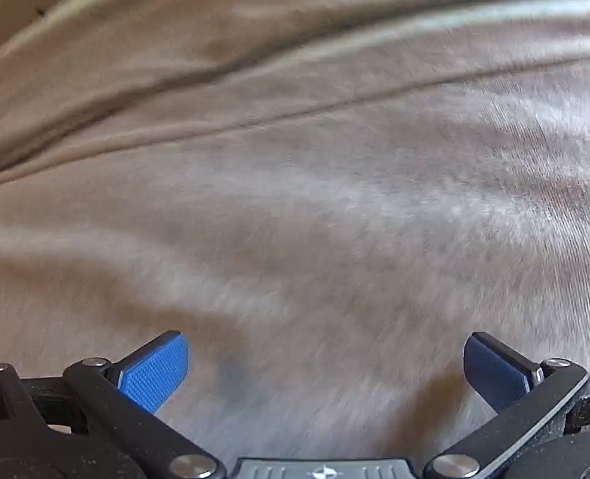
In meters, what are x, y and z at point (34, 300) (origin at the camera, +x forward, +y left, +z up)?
(0.240, 0.160, -0.037)

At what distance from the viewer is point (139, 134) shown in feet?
0.935

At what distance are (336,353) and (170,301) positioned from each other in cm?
8.8

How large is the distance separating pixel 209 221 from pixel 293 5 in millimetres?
196

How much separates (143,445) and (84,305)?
0.189 m

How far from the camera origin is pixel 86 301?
0.754ft

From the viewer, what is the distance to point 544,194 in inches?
7.24

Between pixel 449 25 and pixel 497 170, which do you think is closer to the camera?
pixel 497 170

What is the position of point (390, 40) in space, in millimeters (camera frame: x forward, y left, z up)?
(275, -62, 133)

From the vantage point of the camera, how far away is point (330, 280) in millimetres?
195

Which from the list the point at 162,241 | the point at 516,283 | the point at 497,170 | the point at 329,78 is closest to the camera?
the point at 516,283

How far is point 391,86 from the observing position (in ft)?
0.819

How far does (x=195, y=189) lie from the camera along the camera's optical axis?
24.6 centimetres

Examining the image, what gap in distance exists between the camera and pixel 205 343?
19.7cm

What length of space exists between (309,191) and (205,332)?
86 millimetres

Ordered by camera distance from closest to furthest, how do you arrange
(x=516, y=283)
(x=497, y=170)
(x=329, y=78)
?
1. (x=516, y=283)
2. (x=497, y=170)
3. (x=329, y=78)

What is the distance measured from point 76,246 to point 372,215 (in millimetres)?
172

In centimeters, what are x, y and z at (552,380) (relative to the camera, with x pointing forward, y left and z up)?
(7.9, -5.3, -3.0)

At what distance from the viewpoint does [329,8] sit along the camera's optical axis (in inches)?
12.00

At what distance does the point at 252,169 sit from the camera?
0.791 ft

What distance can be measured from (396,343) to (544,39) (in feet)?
0.739

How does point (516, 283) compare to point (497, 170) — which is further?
point (497, 170)

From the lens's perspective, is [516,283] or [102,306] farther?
[102,306]
